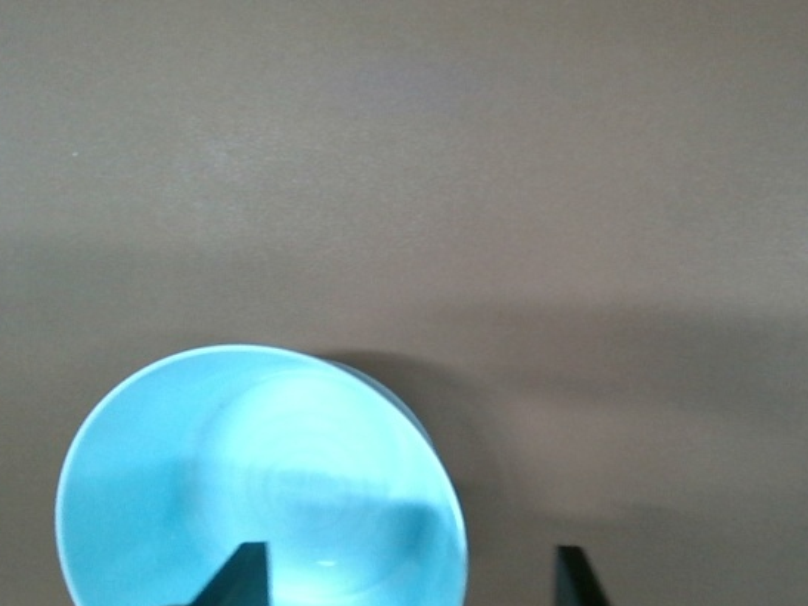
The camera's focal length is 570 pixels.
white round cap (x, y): White round cap not found
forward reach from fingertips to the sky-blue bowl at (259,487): 3.5 cm
